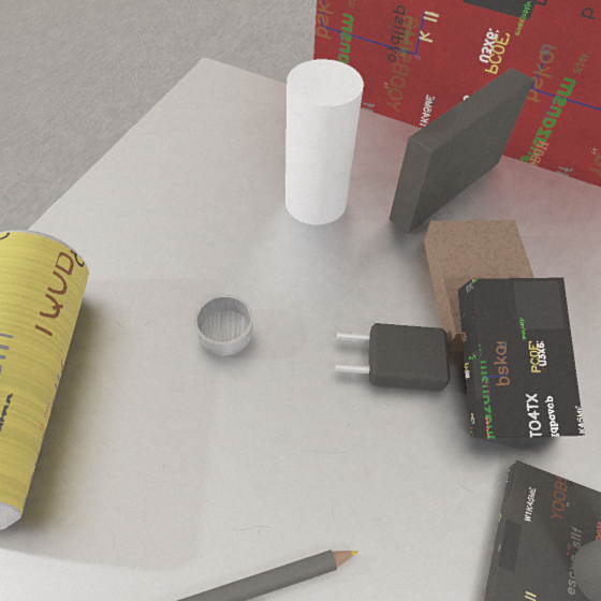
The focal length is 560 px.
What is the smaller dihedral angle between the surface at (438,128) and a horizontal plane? 0 degrees
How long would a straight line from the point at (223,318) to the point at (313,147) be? 10.5 centimeters
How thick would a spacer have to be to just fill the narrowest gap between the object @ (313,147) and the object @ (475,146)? 2.9 centimeters
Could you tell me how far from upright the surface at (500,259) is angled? 90 degrees
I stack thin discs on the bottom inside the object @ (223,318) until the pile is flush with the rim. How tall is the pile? 1.2 centimeters
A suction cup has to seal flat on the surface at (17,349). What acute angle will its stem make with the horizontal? 51 degrees
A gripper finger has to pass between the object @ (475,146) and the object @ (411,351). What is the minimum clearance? 7.5 centimeters
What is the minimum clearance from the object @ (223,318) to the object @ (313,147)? 7.7 centimeters
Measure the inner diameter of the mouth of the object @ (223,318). 2.8 centimeters
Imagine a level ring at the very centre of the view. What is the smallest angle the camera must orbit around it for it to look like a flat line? 56 degrees
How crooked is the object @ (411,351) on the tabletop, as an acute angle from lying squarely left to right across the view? 4 degrees
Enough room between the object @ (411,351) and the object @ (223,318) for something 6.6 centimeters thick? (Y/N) N
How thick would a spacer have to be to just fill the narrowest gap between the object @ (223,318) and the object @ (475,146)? 11.5 centimeters
